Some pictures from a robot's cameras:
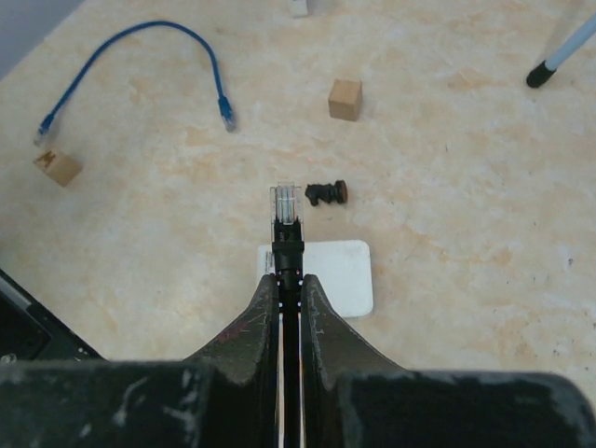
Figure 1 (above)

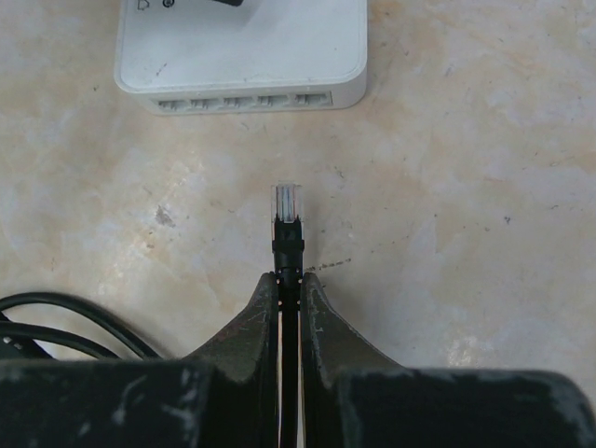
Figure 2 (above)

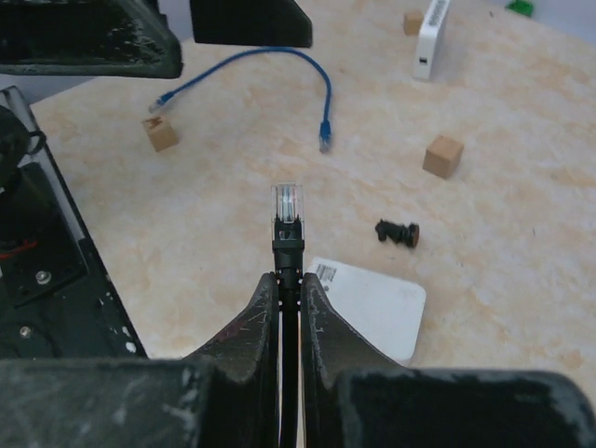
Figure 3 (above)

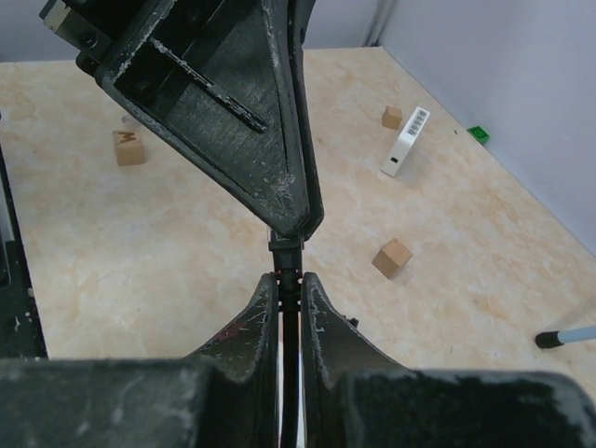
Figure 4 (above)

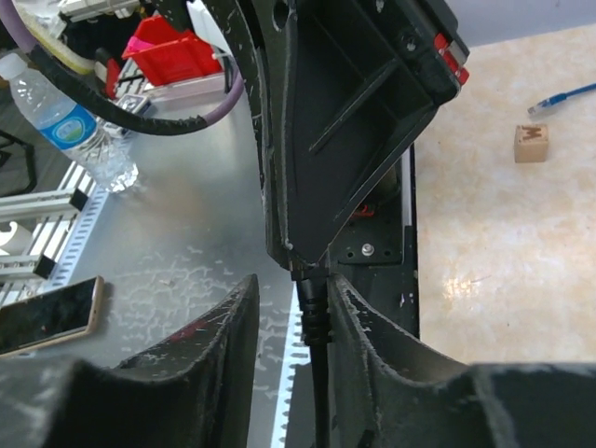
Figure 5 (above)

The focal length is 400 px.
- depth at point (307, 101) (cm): 13.7
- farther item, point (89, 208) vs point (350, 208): point (89, 208)
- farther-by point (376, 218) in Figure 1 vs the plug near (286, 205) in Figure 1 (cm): 25.3
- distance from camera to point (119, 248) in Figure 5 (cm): 57.1
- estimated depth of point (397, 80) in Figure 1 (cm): 46.2
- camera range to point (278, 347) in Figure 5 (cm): 41.3
